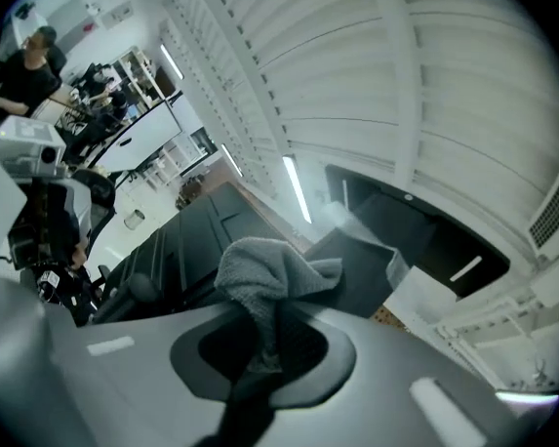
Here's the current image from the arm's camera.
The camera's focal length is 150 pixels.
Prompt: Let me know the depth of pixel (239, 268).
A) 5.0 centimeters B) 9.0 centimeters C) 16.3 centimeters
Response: B

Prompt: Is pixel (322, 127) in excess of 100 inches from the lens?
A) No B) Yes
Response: A

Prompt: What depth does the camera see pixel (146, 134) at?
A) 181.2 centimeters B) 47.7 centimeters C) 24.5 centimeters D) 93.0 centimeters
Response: D

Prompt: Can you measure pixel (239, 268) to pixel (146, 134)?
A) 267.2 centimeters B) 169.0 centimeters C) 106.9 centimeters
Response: B

